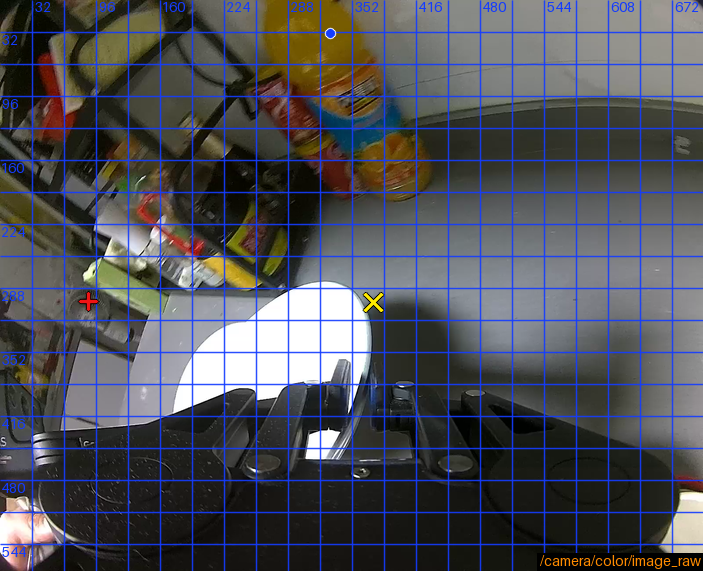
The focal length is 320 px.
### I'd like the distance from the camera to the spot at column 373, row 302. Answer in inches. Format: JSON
{"value_in": 12.8}

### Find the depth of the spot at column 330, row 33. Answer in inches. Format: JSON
{"value_in": 7.9}

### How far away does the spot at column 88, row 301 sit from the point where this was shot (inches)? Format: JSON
{"value_in": 40.5}

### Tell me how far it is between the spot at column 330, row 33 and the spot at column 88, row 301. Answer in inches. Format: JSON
{"value_in": 56.7}

